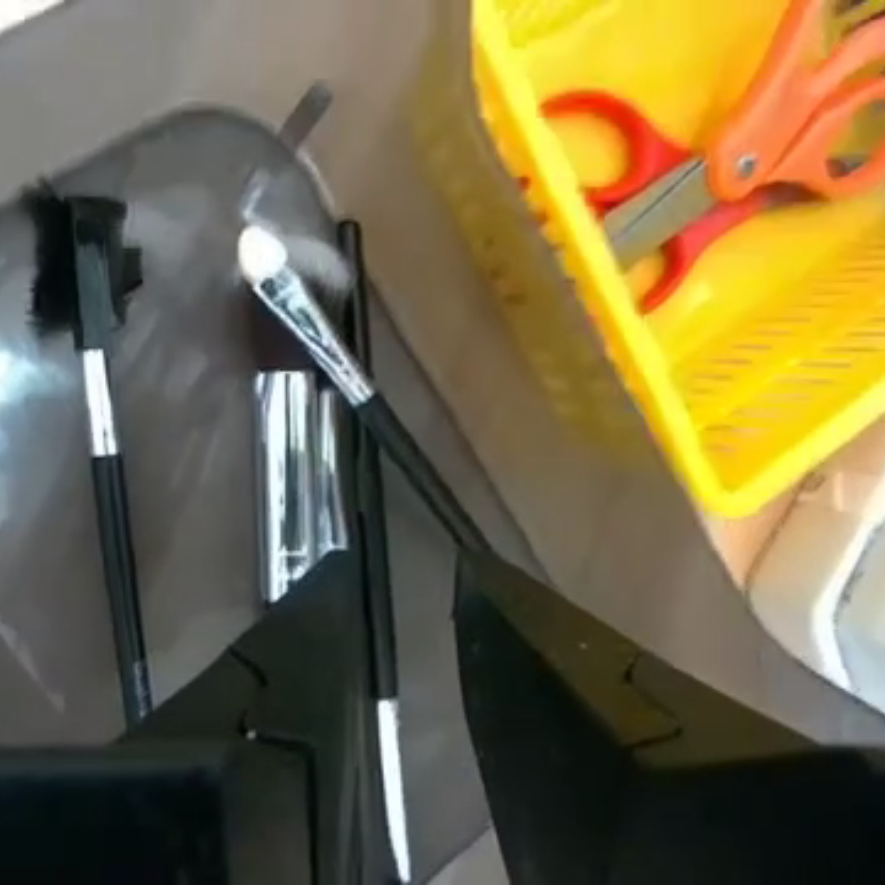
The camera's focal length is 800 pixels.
The alignment correction needed for the orange-handled scissors at (773,143) in the gripper's frame is 3.6 in right and 2.4 in up.
Measured left/right from the fingertips, the thin brush at (79,222) sits 2.4 in left.
On the wrist cam picture, the thin brush at (79,222) is away from where the fingers aim, vertically, by 1.8 in up.
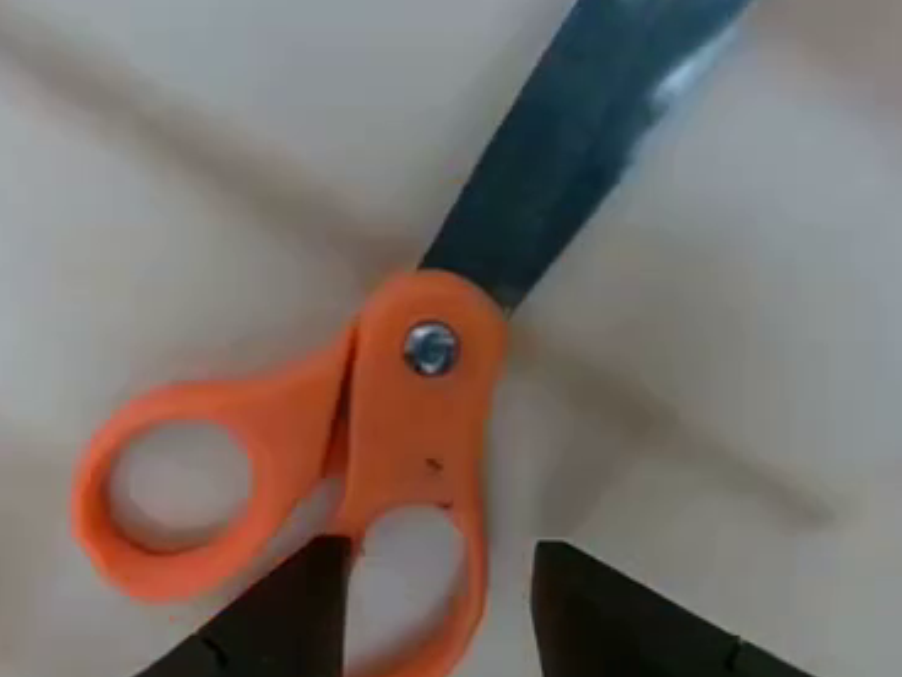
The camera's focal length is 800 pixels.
The alignment correction needed for the orange scissors at (361,415) in the gripper's frame is 0.4 in left and 1.0 in up.
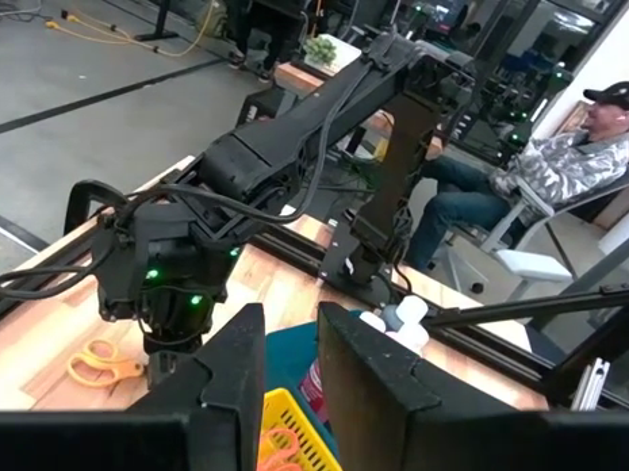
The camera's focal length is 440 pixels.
The alignment correction needed for the orange-handled scissors at (98,356) in the gripper's frame is 7.3 in left and 8.7 in down.
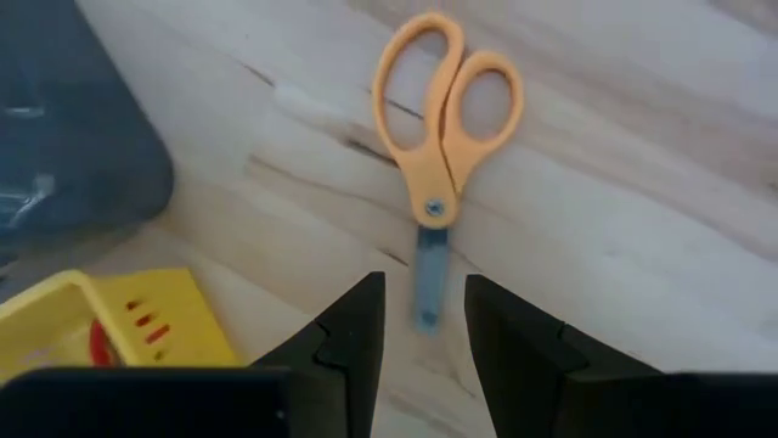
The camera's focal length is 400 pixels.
The alignment correction needed for the orange scissors at (439,163) in the gripper's frame is 0.3 in right and 0.9 in up.
